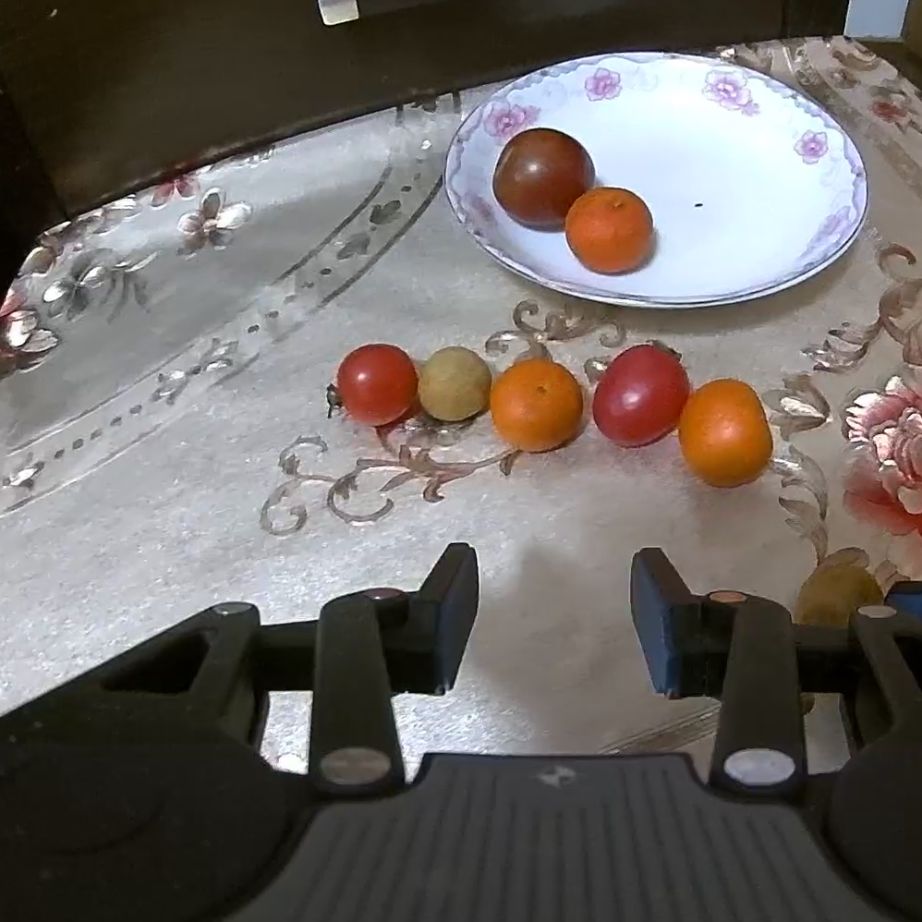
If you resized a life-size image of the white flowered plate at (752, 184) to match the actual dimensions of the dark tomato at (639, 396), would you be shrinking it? yes
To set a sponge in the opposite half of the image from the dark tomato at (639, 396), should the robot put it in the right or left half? left
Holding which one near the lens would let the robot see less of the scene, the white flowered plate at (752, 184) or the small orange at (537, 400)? the white flowered plate
